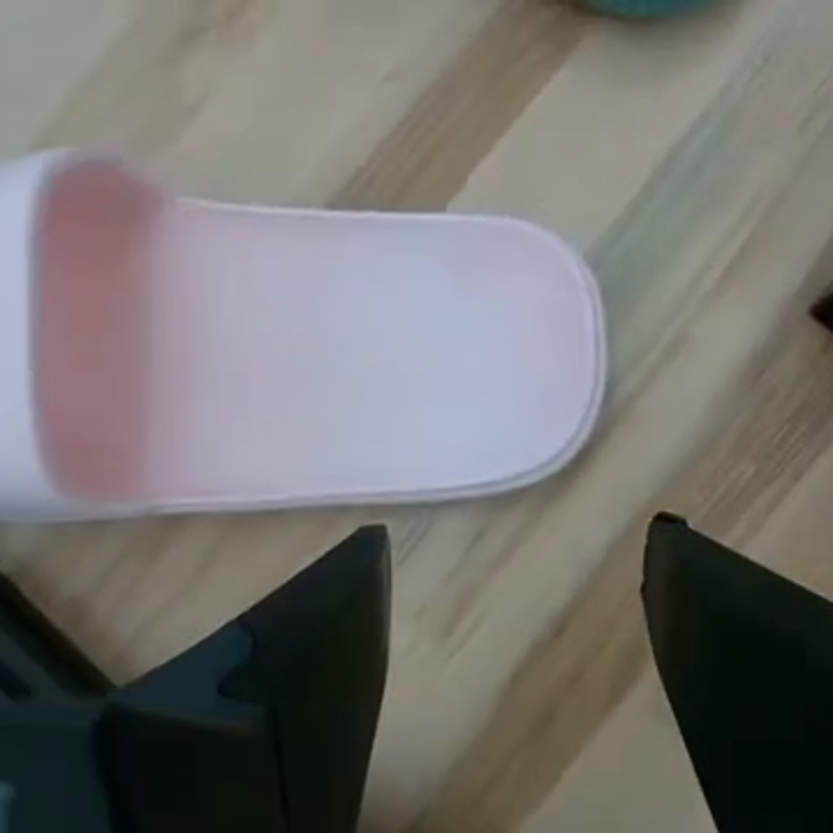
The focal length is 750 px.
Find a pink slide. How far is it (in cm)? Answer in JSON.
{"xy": [72, 345], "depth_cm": 18.8}
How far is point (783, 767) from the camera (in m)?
0.07
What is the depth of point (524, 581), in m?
0.21
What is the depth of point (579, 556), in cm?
21.4
